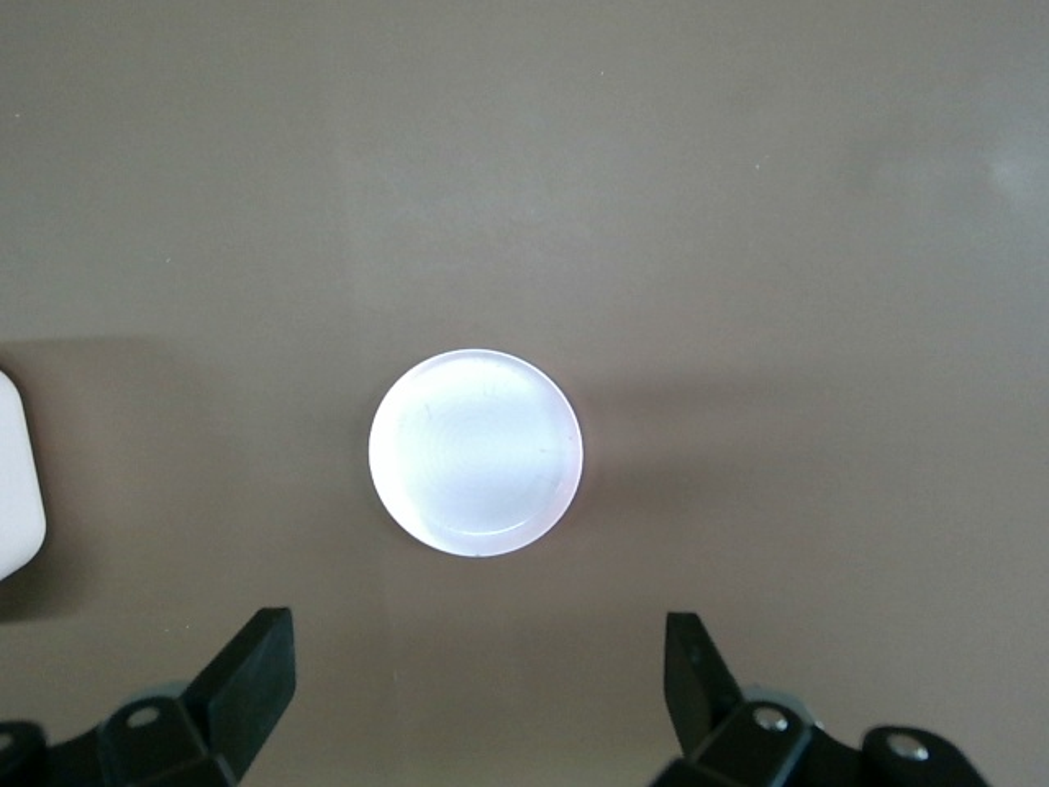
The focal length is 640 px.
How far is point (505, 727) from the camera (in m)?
0.612
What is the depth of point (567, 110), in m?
0.521
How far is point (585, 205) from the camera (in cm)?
53.3
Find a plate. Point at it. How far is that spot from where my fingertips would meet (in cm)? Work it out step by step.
Where the fingertips would meet: at (487, 627), depth ≈ 16.4 cm
Plate: at (476, 443), depth ≈ 56.4 cm
Forward = object depth - fingertip depth = 56.4 - 16.4 = 40.0 cm
Right of the fingertips ≈ -3.6 cm
Down from the fingertips ≈ -1.8 cm
Straight-line distance = √(forward² + right² + down²) = √(40.0² + (-3.6)² + (-1.8)²) = 40.2 cm
